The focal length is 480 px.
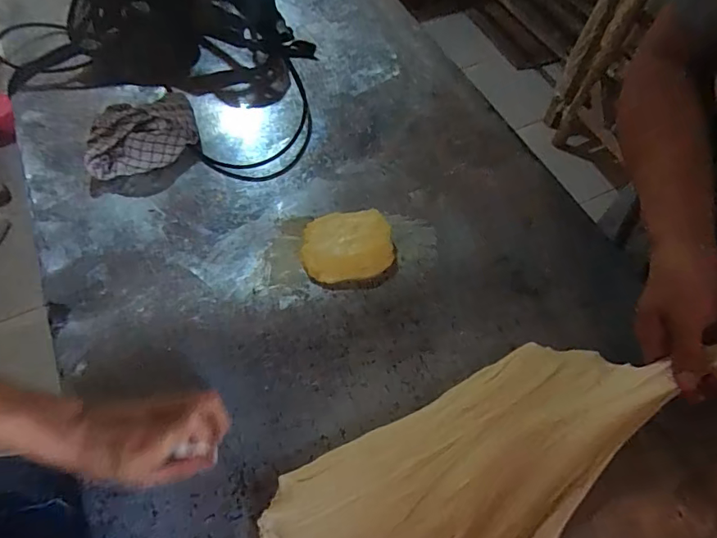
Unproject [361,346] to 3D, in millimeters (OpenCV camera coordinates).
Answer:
(3, 82, 510)

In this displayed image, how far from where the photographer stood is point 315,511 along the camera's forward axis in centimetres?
42.0

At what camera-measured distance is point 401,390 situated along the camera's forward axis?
494mm

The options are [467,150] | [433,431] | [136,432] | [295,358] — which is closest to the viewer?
[136,432]

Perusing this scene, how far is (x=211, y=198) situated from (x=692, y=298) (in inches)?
21.16

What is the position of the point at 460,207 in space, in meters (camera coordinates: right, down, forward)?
(0.132, -0.080, 0.615)

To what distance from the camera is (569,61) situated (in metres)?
1.757

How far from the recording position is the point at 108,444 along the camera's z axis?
1.329 ft

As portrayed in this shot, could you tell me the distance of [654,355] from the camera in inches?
18.42

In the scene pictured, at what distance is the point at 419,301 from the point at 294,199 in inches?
8.26

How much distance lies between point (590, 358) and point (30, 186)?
70.9cm

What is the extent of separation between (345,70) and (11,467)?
0.663 metres

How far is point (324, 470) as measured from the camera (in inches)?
17.35

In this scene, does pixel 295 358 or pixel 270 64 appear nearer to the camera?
pixel 295 358

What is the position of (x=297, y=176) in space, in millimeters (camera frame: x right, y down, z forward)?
(-81, -124, 629)

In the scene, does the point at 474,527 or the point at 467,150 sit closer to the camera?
the point at 474,527

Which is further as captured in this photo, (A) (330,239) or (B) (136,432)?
(A) (330,239)

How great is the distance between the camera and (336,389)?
49.3cm

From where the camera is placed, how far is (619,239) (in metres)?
0.684

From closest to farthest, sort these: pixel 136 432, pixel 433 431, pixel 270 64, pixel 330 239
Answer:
1. pixel 136 432
2. pixel 433 431
3. pixel 330 239
4. pixel 270 64

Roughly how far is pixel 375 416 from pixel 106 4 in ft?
2.498

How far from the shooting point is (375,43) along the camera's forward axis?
0.761m

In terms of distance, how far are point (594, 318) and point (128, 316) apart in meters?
0.518
